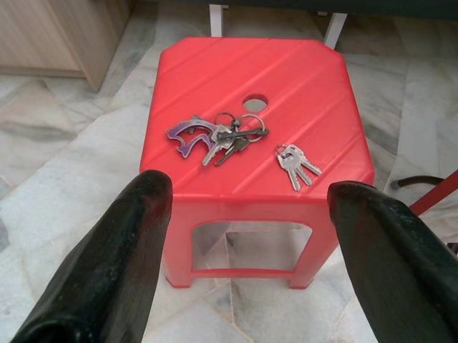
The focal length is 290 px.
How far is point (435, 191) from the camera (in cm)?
47.1
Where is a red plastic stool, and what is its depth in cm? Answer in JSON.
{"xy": [207, 75], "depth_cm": 37.8}
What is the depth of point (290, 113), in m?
0.35
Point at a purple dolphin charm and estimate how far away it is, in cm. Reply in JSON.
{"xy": [196, 121], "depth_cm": 32.3}
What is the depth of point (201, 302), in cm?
64.7
